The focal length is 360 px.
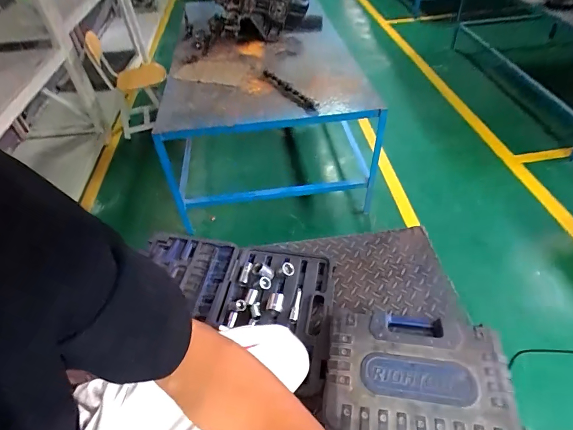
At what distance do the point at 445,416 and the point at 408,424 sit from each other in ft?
0.237

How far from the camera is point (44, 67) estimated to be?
2153 millimetres

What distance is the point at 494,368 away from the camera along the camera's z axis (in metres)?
0.745

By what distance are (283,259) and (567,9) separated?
241.3 centimetres

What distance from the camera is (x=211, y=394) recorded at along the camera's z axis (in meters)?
0.322

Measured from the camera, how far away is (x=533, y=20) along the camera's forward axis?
2.080 meters

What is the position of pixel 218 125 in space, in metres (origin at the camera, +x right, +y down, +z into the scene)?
(-0.292, -0.389, 1.546)

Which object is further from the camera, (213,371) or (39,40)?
(39,40)

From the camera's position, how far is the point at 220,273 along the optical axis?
1016 millimetres

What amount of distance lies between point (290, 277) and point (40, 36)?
220.6cm

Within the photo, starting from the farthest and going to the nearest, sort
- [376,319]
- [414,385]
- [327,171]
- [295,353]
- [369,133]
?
[327,171] > [369,133] > [376,319] > [414,385] > [295,353]

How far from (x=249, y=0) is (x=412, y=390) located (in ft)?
6.965

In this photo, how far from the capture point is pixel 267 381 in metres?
0.317

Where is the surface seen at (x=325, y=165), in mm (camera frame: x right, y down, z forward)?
(251, -318, 2294)

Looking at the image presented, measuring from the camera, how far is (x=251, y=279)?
96.9 cm

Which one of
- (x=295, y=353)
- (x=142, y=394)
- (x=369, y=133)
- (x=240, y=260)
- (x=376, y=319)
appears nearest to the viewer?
(x=142, y=394)

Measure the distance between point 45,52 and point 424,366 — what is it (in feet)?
8.427

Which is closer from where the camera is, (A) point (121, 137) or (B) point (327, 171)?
(B) point (327, 171)

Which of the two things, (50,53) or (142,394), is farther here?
(50,53)

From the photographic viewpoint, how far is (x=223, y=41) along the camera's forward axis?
2.059m

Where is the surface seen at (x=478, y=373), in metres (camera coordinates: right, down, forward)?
(0.398, 0.330, 0.745)

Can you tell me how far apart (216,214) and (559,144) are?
7.091 ft

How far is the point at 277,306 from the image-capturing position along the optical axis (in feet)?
2.968
